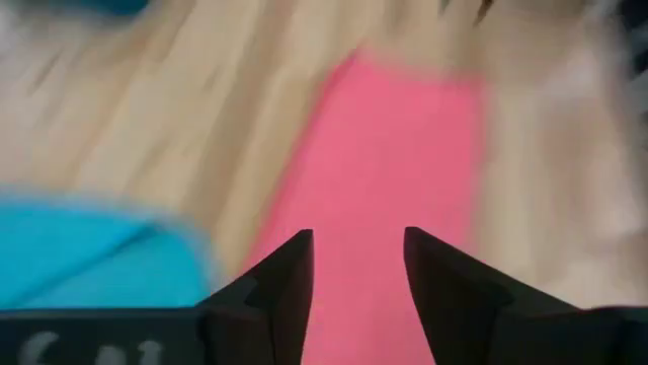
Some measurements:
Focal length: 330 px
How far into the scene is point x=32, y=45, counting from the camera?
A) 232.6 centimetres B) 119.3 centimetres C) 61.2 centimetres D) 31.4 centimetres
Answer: D
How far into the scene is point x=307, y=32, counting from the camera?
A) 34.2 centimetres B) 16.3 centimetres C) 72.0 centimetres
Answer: A
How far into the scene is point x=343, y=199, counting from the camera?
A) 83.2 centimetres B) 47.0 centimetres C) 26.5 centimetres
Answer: C
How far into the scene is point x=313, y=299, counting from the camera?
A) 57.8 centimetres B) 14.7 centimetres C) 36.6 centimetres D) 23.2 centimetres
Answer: D
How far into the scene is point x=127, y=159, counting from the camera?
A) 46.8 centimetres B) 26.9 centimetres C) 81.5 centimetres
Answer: B
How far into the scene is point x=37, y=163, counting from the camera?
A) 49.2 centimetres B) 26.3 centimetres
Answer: B
